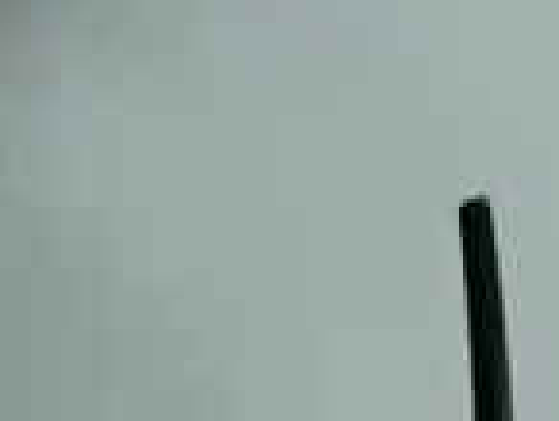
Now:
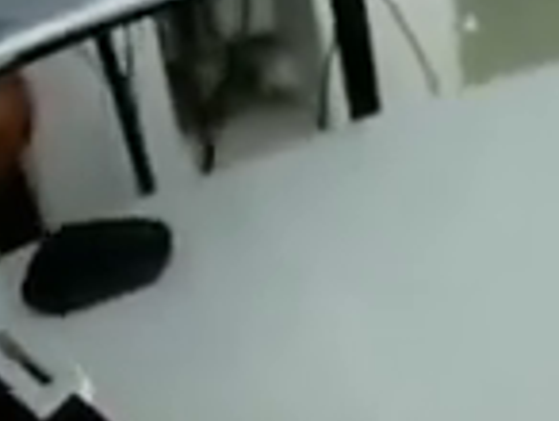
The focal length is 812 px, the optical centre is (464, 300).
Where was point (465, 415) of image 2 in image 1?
[185, 187]
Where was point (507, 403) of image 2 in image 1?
[225, 176]
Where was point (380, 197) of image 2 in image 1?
[128, 0]
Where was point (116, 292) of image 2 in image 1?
out of view
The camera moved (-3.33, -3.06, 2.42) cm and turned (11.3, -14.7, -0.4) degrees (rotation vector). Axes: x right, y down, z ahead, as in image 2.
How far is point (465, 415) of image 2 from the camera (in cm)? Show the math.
Match in image 1: (185, 187)
Lens distortion: too large to triangulate
Estimated depth ≈ 35.7 cm
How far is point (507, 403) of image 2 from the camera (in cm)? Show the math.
Match in image 1: (225, 176)
Lens distortion: too large to triangulate
Estimated depth ≈ 36.0 cm
